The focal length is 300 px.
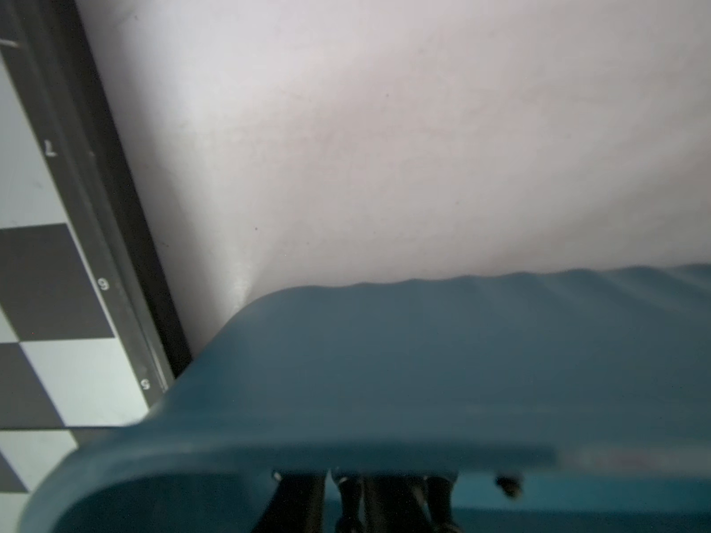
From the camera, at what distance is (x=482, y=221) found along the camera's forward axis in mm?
93

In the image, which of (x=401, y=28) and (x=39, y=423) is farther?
(x=39, y=423)

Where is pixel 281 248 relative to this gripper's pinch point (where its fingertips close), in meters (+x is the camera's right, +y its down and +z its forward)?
(-0.019, -0.052, 0.003)

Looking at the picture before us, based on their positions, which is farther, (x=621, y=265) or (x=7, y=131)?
(x=621, y=265)

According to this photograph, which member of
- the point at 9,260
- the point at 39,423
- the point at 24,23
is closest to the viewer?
the point at 24,23

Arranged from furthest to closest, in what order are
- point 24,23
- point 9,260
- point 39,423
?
point 39,423, point 9,260, point 24,23

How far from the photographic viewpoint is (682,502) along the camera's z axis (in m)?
0.134

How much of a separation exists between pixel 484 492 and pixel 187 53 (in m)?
0.188

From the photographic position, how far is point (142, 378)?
97mm

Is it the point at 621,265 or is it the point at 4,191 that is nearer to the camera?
the point at 4,191

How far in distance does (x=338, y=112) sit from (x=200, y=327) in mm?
88

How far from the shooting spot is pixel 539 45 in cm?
7.5

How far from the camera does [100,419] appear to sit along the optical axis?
0.348ft

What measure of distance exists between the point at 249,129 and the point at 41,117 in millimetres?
48

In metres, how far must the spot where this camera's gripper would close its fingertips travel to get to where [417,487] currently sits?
0.049

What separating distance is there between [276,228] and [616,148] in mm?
100

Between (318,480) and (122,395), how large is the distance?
0.078m

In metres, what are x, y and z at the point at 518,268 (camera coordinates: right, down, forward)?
(0.052, 0.000, 0.099)

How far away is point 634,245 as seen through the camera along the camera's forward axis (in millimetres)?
94

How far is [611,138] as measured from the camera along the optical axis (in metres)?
0.083

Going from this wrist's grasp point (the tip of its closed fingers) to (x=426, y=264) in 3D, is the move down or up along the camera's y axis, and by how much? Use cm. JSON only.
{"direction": "up", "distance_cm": 4.7}

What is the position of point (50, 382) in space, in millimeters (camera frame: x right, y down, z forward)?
(-106, 38, 100)

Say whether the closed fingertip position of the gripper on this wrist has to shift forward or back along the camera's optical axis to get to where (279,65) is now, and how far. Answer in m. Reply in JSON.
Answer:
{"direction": "back", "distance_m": 0.018}

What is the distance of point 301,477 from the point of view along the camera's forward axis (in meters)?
0.066

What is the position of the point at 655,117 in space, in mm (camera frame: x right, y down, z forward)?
(78, -37, 81)

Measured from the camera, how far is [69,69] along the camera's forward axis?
0.206 ft

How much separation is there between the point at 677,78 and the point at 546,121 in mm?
31
